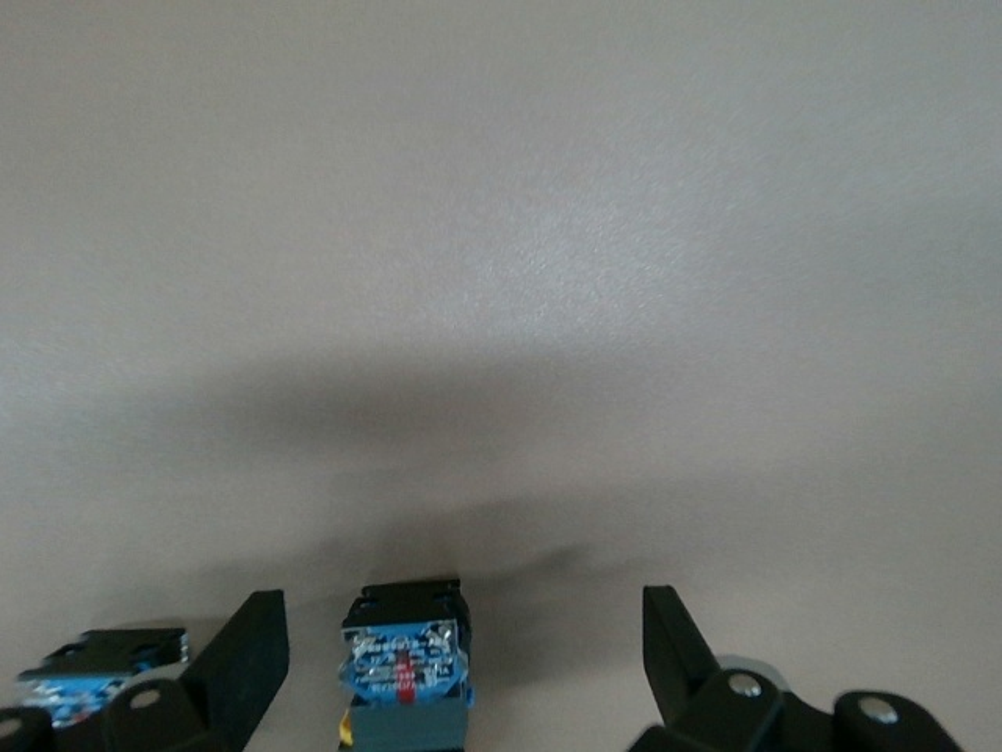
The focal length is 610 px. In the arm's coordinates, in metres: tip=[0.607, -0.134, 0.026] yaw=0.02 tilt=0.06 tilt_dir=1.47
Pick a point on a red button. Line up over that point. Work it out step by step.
Red button: at (406, 677)
Going straight down, the gripper lands at: (470, 554)
Gap right in the image ≈ -0.019 m
Gap up in the image ≈ -0.028 m
Image right, in the arm's axes = (cos(yaw), sin(yaw)) = (cos(0.02), sin(0.02)) = (1.000, 0.020)
Image up, in the arm's axes = (-sin(yaw), cos(yaw)) = (-0.020, 1.000)
Move = gap right × image right + gap up × image up = -0.019 × (1.000, 0.020) + (-0.028) × (-0.020, 1.000) = (-0.018, -0.028) m
New position = tip + move = (0.607, -0.134) + (-0.018, -0.028) = (0.589, -0.162) m
Length of the move = √((-0.018)² + (-0.028)²) = 0.033 m
Lined up before moving (within 0.02 m)? 0.033 ≥ 0.02, so no
